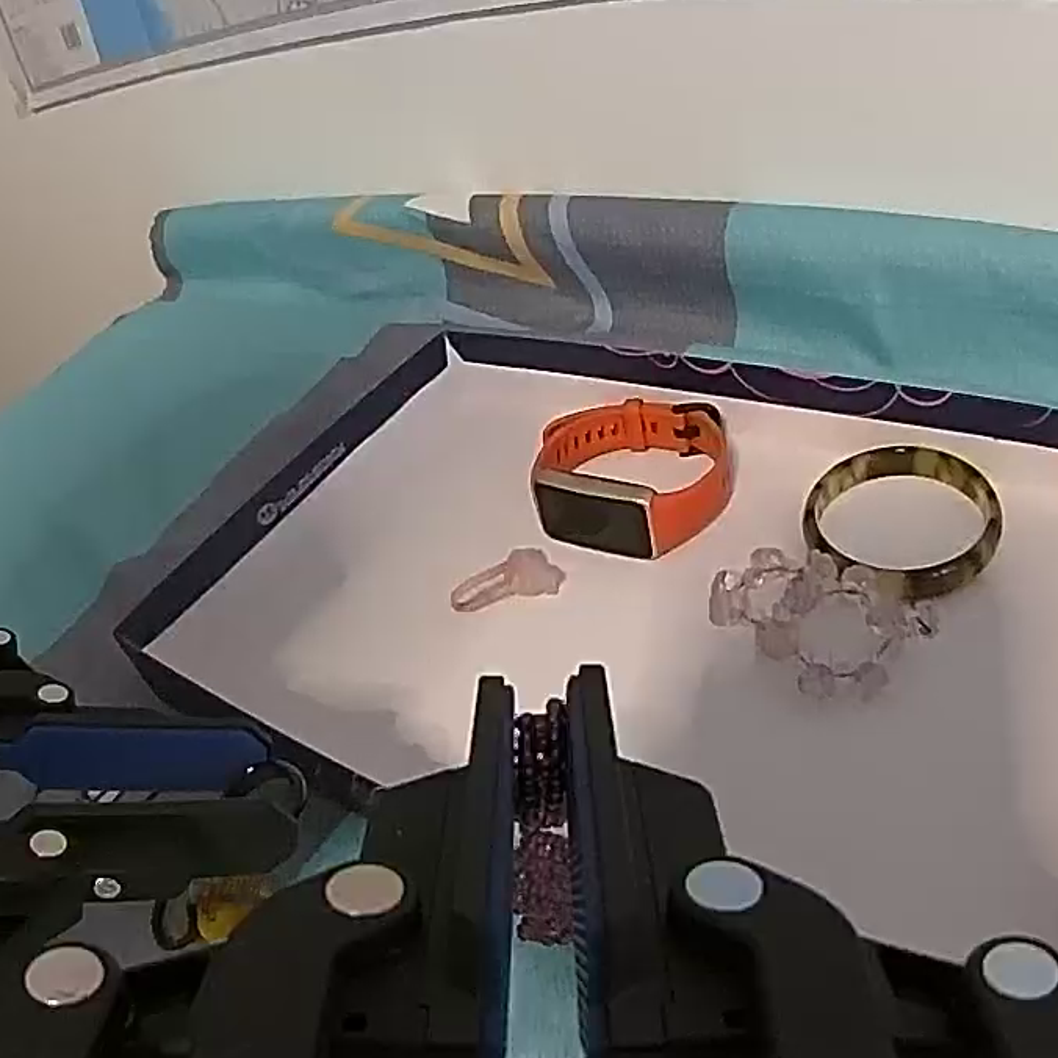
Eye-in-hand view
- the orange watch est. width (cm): 6.3
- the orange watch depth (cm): 29.7
